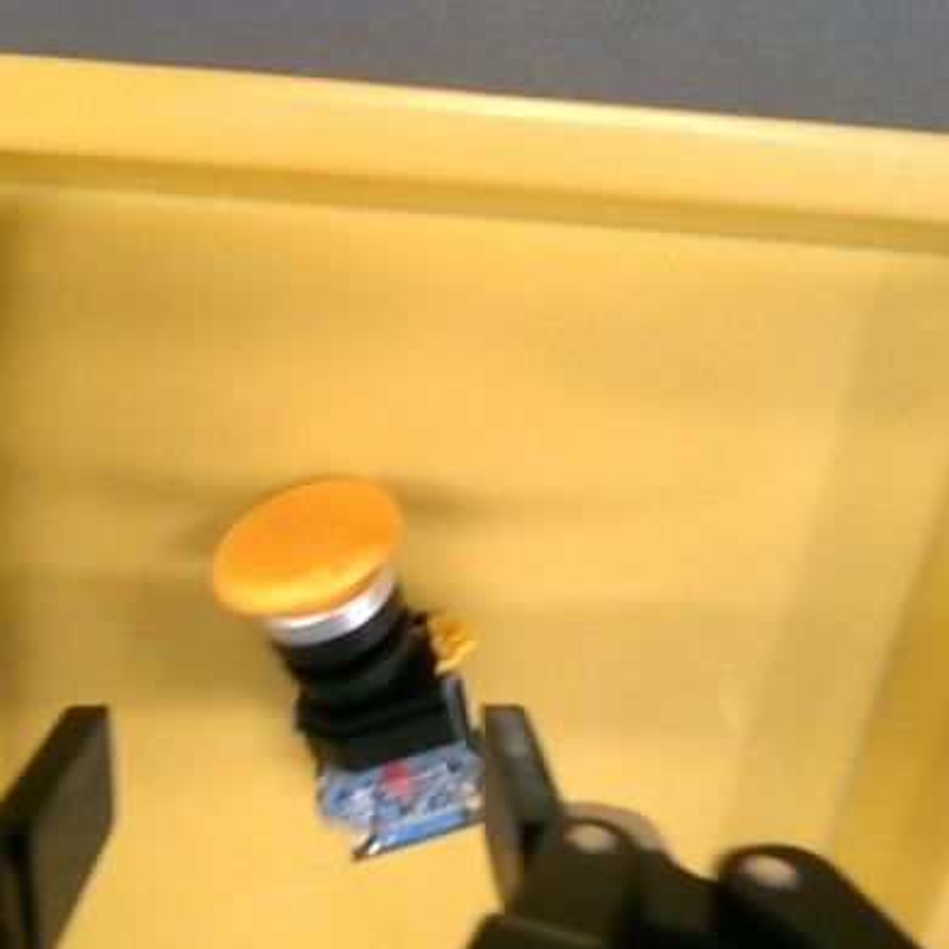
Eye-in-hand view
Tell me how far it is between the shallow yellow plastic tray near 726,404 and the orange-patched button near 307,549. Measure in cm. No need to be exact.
About 10 centimeters.

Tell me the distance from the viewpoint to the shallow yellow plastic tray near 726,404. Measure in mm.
Roughly 204 millimeters from the viewpoint.

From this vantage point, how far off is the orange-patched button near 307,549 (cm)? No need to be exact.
Somewhere near 19 centimeters.

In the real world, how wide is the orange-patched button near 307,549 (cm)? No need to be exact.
Around 4 centimeters, I'd say.

